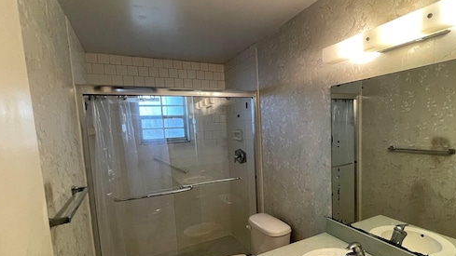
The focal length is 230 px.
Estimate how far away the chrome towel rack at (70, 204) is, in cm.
110.2
